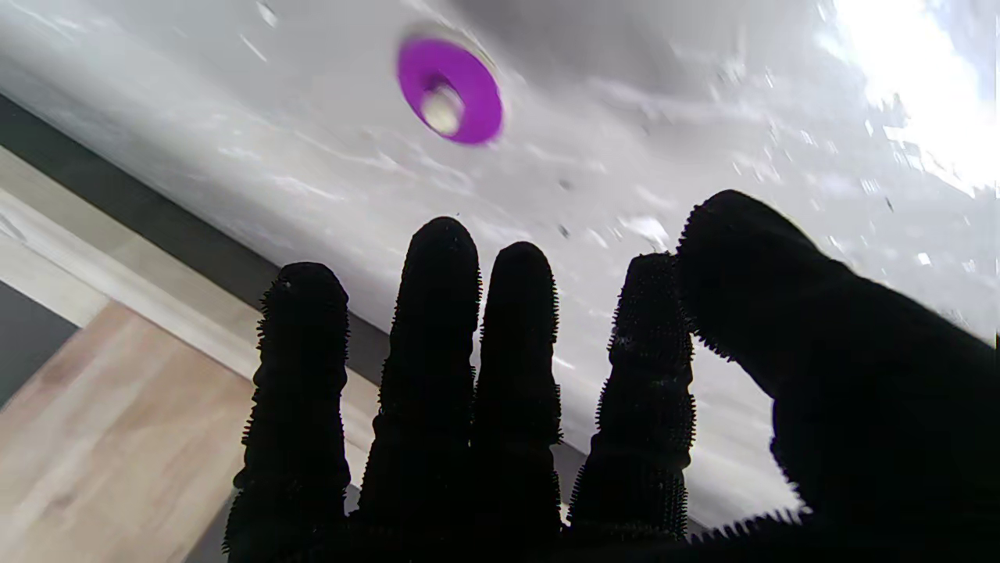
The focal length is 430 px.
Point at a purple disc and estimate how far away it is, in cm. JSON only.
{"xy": [435, 65], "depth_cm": 14.1}
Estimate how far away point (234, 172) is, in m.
0.307
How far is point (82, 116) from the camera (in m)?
0.352
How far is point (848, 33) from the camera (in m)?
0.089
